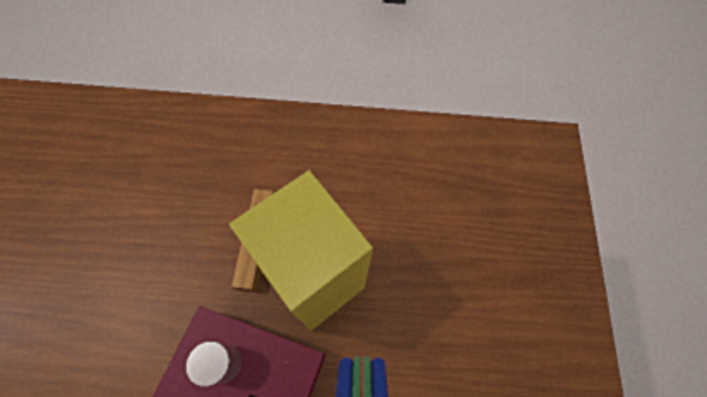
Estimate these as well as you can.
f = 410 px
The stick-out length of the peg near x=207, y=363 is 47 millimeters.
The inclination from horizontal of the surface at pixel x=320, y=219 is 0°.
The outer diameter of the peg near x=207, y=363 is 34 millimeters.
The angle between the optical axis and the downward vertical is 22°.
